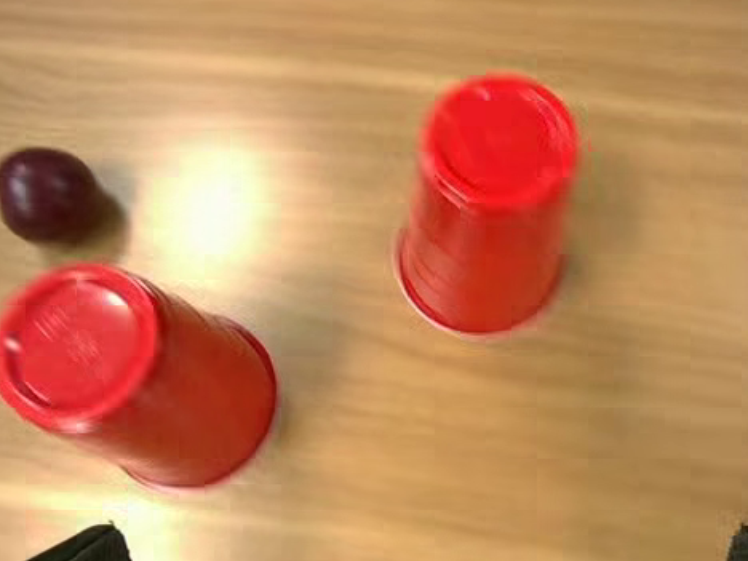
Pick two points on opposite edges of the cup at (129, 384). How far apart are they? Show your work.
Physical span ≈ 6.4 cm
Edge pixels: (98, 447), (173, 296)
Apparent span = √((173 - 98)² + (447 - 296)²) = 169 px
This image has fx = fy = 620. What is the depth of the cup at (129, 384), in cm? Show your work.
Depth = focal length × physical span / apparent span = 620 × 6.4 / 169 = 23.5 cm
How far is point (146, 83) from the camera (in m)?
0.392
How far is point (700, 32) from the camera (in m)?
0.398
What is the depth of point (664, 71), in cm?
39.0
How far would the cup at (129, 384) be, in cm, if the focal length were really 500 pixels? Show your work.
Depth = focal length × physical span / apparent span = 500 × 6.4 / 169 = 18.9 cm
